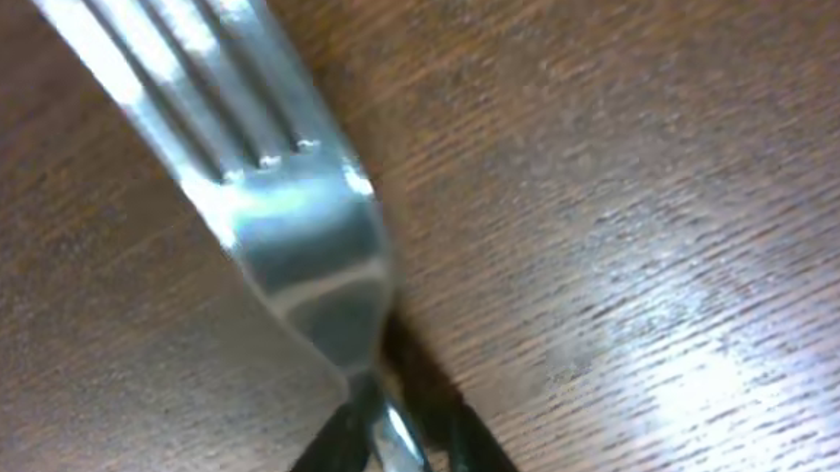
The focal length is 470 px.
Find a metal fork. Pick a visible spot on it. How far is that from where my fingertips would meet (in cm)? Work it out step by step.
Where the fingertips would meet: pixel (400, 426), depth ≈ 9.5 cm
Metal fork: pixel (188, 56), depth ≈ 7.2 cm
Forward = object depth − fingertip depth = 7.2 − 9.5 = -2.3 cm
Right of the fingertips ≈ -3.3 cm
Down from the fingertips ≈ -6.5 cm
Distance = √(forward² + right² + down²) = √((-2.3)² + (-3.3)² + (-6.5)²) = 7.6 cm
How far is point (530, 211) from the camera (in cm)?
8.2
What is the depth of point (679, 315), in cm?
8.8
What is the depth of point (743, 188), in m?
0.080
